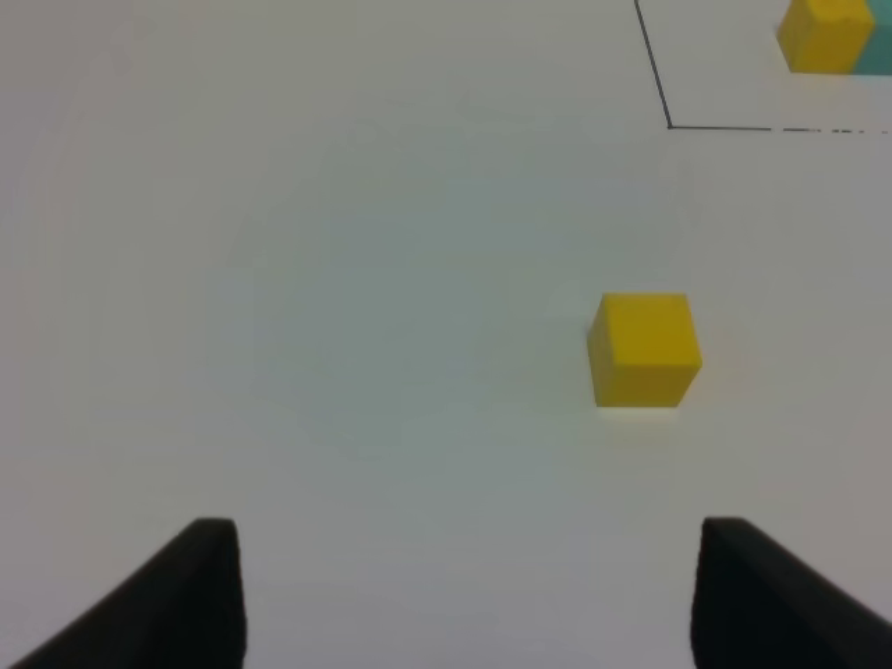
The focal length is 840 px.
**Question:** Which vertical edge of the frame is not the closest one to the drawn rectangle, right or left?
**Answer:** left

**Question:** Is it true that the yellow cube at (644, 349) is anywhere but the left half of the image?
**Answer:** yes

